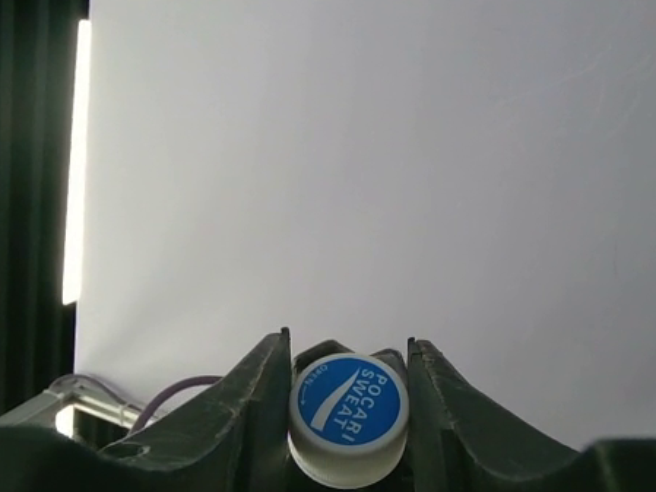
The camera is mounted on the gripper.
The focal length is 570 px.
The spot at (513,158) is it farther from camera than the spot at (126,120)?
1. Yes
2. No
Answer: 2.
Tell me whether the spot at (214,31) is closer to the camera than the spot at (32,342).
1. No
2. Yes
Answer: 2.
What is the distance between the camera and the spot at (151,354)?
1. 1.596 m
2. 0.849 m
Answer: 2.
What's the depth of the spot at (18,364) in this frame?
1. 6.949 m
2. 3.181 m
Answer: 2.
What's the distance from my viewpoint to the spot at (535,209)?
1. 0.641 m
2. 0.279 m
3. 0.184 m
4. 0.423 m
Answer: 1.
